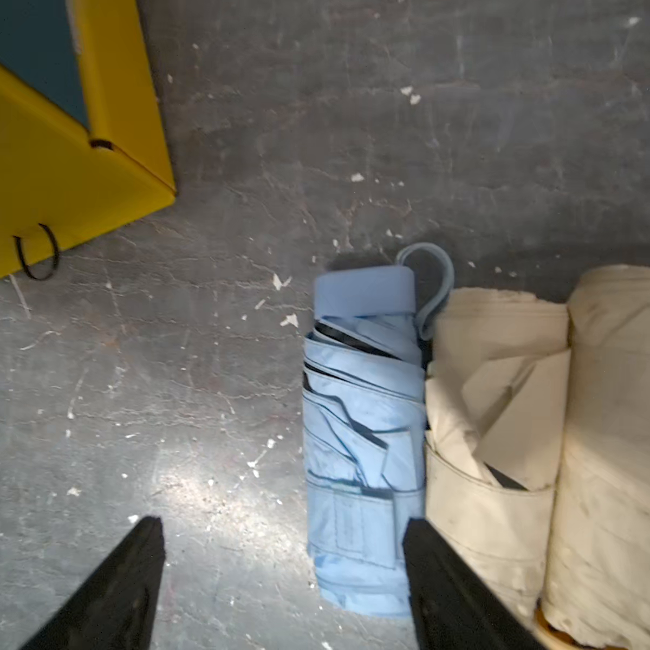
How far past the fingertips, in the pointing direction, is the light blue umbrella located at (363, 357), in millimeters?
95 mm
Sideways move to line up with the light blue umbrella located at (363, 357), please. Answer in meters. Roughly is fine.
right: 0.03 m
